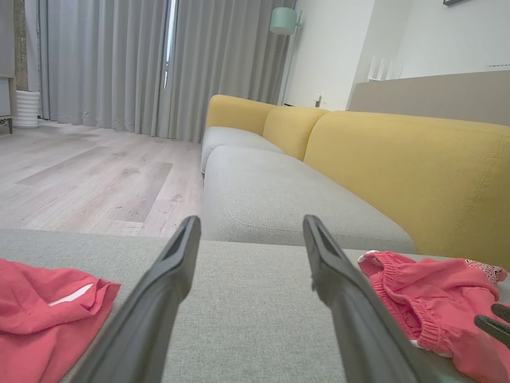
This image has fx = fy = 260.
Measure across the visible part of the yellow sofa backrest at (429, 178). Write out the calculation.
Actual size: about 40.9 cm
Edges: (417, 246), (441, 118)
Apparent size = sqrt((441 - 417)^2 + (246 - 118)^2) = 130 px
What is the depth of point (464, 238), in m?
0.670
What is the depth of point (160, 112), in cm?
327.4
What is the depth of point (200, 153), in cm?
278.3
